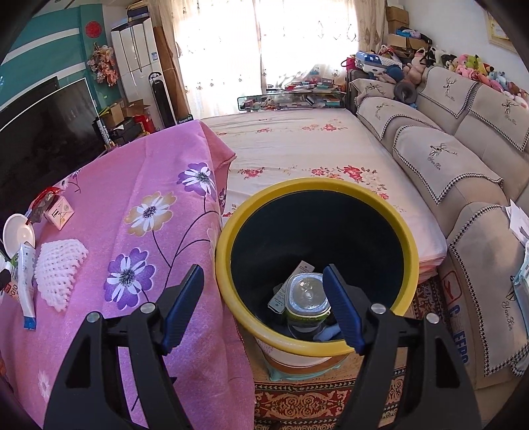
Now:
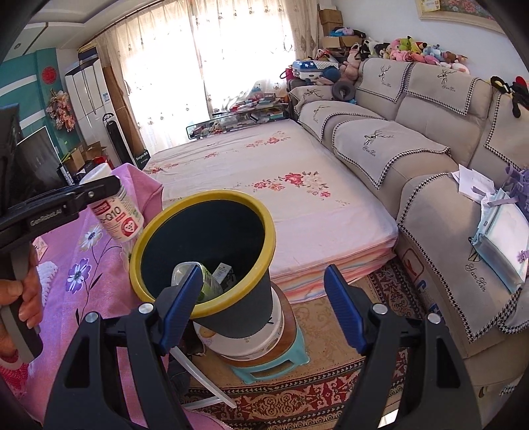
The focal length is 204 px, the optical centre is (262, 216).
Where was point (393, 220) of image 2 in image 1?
[444, 239]
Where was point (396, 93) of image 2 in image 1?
[459, 109]
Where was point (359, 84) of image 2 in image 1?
[421, 89]
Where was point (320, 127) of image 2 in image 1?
[382, 125]
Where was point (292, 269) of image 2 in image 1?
hidden
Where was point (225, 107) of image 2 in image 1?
[280, 85]
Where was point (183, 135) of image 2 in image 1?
[232, 105]
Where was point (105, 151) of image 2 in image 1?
[148, 110]
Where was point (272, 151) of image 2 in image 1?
[329, 139]
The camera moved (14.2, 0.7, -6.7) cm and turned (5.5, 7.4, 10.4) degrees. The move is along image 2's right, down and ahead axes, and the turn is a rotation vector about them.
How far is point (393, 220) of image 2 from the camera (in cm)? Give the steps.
Match in image 1: (444, 239)
Lens distortion: too large to triangulate
Estimated depth ≈ 81.8 cm
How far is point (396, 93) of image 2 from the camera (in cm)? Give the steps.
Match in image 1: (459, 109)
Lens distortion: too large to triangulate
Estimated depth ≈ 110.7 cm
